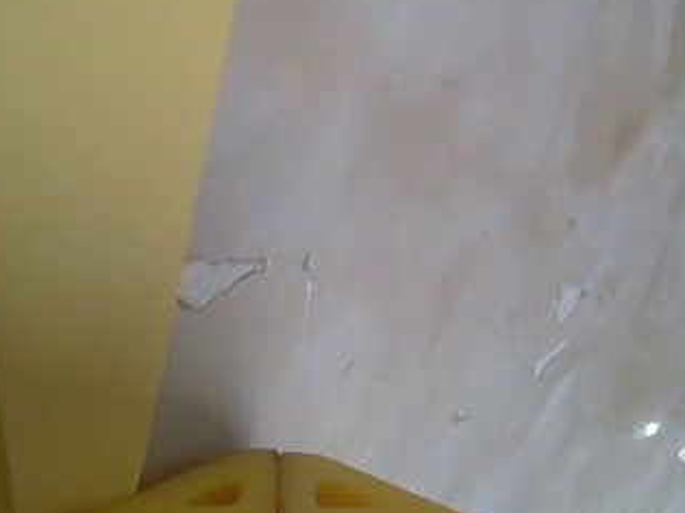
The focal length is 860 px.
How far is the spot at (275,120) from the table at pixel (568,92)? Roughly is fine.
Around 6 cm.
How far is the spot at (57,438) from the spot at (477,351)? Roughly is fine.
Around 7 cm.
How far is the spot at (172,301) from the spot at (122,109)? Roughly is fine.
Around 2 cm.
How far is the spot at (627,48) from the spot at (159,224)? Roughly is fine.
Around 10 cm.
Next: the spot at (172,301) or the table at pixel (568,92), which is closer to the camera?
The spot at (172,301).
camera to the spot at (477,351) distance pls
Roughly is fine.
Around 13 cm.
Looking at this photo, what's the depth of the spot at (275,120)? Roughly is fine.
Around 9 cm.
